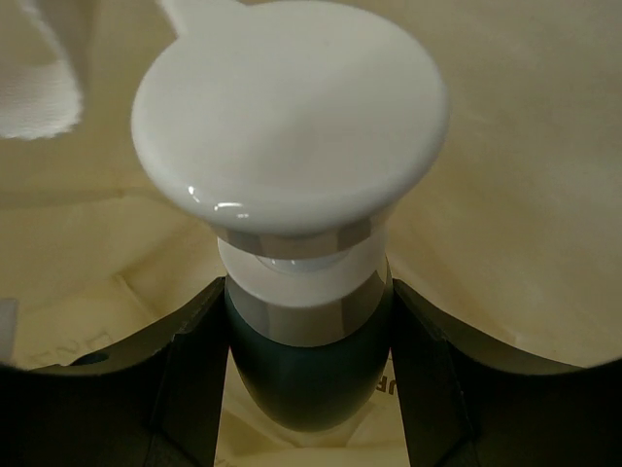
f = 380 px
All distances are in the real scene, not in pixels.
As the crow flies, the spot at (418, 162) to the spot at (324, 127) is 1.7 cm.
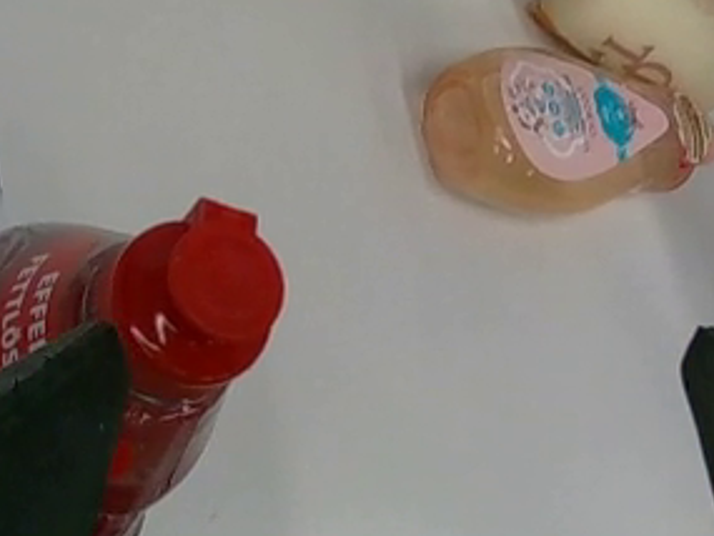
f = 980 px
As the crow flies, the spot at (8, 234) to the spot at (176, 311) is 8.2 cm.
